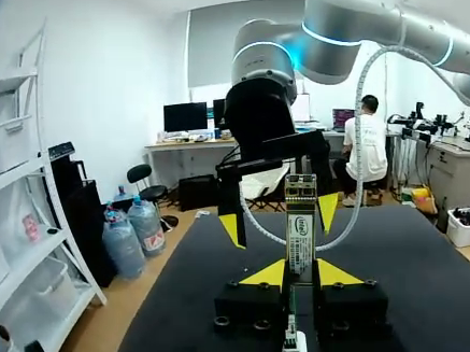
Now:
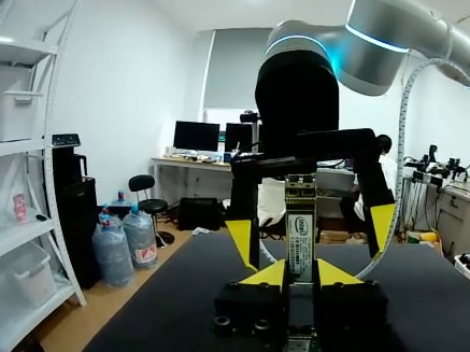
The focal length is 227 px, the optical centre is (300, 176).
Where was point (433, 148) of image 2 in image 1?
[420, 104]
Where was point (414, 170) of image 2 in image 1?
[403, 127]
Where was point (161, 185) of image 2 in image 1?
[158, 171]
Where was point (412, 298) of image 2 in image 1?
[389, 257]
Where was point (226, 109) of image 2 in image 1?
[211, 85]
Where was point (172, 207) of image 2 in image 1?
[172, 190]
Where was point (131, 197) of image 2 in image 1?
[132, 189]
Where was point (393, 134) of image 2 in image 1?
[379, 92]
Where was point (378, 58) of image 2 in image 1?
[334, 52]
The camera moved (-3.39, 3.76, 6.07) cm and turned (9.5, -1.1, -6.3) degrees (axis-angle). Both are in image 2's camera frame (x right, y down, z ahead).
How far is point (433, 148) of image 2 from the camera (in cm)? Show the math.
Match in image 1: (420, 104)
Lens distortion: too large to triangulate
Depth by eye ≈ 201.1 cm
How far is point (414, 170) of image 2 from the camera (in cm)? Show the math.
Match in image 1: (403, 127)
Lens distortion: too large to triangulate
Depth by eye ≈ 232.3 cm
